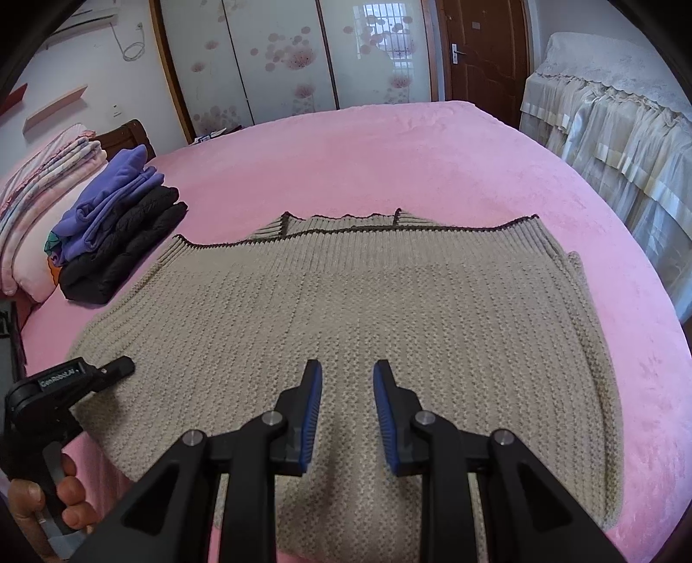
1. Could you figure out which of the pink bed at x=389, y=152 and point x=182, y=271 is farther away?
the pink bed at x=389, y=152
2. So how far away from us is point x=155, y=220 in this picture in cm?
39.6cm
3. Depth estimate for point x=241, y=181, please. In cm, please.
53.0cm
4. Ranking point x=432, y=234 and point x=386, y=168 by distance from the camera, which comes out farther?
point x=386, y=168
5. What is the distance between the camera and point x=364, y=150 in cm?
52.2cm
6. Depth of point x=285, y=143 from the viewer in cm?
71.6cm
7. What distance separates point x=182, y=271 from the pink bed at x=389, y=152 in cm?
45.0cm
